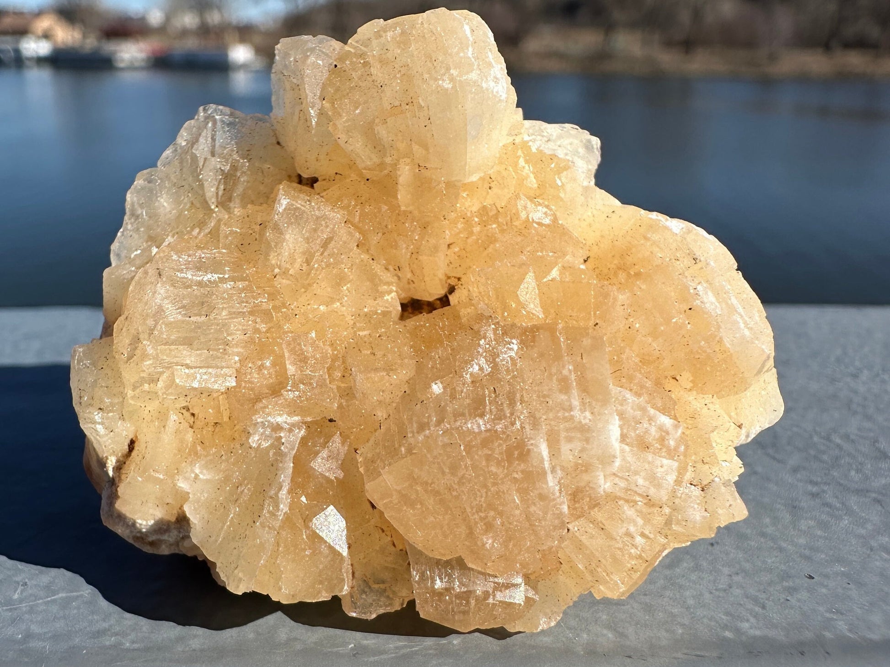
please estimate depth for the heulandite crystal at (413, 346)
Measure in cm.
Approx. 9.0 centimeters.
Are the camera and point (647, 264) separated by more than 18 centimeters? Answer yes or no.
No.
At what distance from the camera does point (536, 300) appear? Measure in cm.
Approx. 8.9 centimeters.
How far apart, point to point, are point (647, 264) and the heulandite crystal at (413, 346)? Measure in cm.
Approx. 2.4 centimeters.
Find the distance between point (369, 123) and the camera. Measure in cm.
Approx. 9.1 centimeters.
